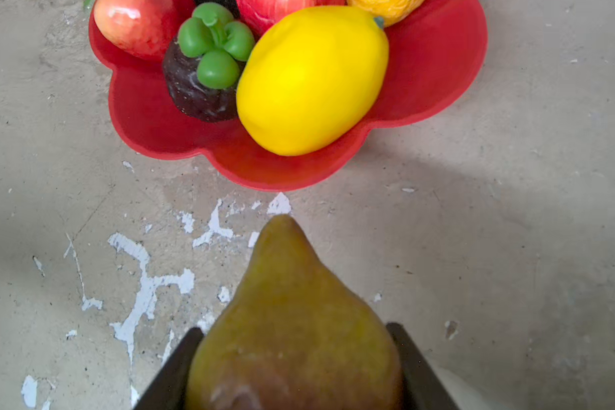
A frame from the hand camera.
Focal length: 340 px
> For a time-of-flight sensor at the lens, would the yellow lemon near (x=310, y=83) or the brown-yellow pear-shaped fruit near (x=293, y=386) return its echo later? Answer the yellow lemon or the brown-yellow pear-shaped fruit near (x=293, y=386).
The yellow lemon
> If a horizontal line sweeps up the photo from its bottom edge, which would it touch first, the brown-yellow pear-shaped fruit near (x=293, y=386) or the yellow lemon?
The brown-yellow pear-shaped fruit
